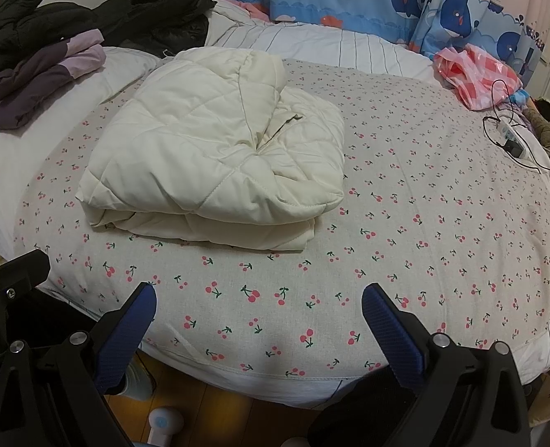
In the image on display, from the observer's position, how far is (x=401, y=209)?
0.327m

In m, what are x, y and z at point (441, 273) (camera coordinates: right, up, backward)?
(0.211, -0.064, -0.265)

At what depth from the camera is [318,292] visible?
245 millimetres

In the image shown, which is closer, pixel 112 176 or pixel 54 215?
pixel 112 176

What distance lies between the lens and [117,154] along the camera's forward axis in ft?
0.646

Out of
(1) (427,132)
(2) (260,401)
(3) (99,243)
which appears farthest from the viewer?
(2) (260,401)

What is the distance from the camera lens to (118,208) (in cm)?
21.3

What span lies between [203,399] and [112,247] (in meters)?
0.519

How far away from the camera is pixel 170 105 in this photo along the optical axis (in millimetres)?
237

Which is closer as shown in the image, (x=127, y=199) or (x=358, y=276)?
(x=127, y=199)

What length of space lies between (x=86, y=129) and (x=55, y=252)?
0.894ft

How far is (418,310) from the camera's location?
0.236 meters

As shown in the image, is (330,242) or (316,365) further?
(330,242)

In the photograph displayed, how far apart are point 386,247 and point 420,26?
3.540 ft

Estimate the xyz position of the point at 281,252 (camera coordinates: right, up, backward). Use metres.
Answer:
(0.007, -0.032, -0.270)

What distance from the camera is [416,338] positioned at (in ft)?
0.227

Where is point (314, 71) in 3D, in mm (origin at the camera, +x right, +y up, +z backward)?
(122, 435, -628)

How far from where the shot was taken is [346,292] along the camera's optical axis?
245 mm

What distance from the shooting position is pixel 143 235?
262 mm

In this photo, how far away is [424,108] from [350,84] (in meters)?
0.215

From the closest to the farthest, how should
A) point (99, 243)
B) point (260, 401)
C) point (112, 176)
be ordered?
point (112, 176)
point (99, 243)
point (260, 401)

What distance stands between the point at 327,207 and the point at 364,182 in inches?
6.32

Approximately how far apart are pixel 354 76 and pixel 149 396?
3.489 ft
